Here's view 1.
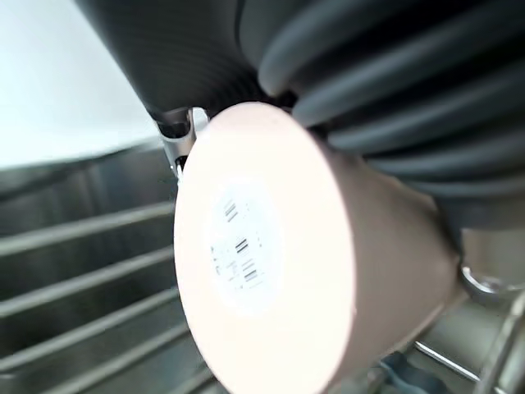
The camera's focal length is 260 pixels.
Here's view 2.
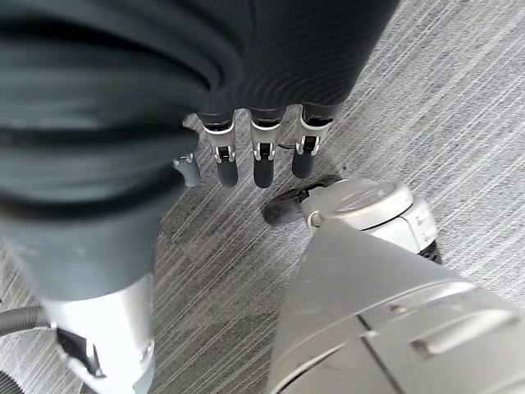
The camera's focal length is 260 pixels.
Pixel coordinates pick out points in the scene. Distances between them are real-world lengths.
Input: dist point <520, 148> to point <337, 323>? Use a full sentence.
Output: The segment joining point <520, 148> and point <337, 323> has a length of 0.569 m.
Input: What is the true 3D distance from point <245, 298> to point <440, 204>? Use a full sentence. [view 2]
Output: A string stretched from point <245, 298> to point <440, 204> would measure 0.464 m.
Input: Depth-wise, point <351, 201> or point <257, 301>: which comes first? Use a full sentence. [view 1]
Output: Looking at point <351, 201> and point <257, 301>, the camera sits closer to point <351, 201>.
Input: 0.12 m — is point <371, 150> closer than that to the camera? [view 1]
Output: yes
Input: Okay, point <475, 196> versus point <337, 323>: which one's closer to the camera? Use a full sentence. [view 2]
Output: Of point <475, 196> and point <337, 323>, the shallower in depth is point <337, 323>.
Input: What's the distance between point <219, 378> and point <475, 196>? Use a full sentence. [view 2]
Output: distance from point <219, 378> to point <475, 196> is roughly 0.734 m
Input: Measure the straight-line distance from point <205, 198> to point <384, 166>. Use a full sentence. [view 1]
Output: The distance of point <205, 198> from point <384, 166> is about 0.061 m.
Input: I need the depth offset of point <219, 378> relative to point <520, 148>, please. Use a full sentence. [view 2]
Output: Depth-wise, point <219, 378> exceeds point <520, 148> by 0.250 m.
